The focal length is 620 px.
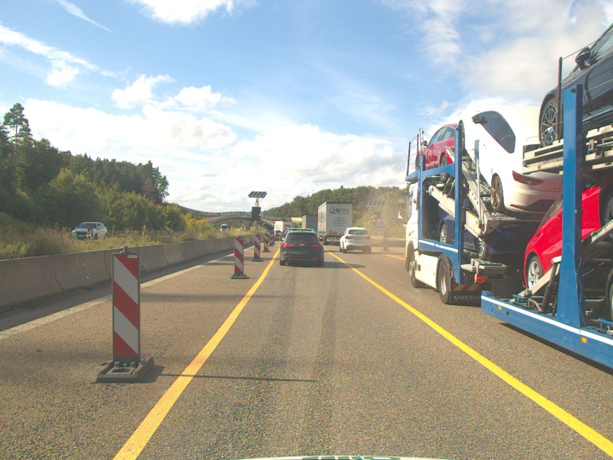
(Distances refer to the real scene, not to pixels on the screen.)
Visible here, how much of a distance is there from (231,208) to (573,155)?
41.5 feet

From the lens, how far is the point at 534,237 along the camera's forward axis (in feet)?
35.7

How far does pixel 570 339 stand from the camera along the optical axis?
727 centimetres

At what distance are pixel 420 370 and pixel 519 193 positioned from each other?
4.66m

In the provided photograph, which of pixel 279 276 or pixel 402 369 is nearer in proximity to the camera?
pixel 402 369

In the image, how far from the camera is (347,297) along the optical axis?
13849 millimetres

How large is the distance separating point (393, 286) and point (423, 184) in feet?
9.96

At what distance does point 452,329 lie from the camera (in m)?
9.73

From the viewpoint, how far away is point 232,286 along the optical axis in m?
16.0

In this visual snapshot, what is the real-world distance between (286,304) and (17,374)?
6.61 meters

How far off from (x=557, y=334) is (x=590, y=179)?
6.45 feet

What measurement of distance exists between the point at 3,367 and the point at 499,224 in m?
7.78

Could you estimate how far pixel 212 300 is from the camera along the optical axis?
1286cm

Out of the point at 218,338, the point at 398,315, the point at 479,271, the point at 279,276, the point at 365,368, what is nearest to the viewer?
the point at 365,368

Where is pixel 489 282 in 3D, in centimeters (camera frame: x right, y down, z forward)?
(360, 98, 1211)

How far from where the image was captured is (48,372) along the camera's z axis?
623 cm

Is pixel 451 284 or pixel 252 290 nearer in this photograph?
pixel 451 284

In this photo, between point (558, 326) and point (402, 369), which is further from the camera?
point (558, 326)

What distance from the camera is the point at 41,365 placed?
6.69 metres

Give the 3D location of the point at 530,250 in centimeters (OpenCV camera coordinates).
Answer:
(396, 35, 1089)

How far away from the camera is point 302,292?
49.0ft

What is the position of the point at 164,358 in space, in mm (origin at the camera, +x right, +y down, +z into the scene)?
(-1539, 1333, 6774)

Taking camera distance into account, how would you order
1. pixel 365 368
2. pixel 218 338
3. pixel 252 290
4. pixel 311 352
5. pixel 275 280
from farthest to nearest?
pixel 275 280 > pixel 252 290 > pixel 218 338 > pixel 311 352 > pixel 365 368
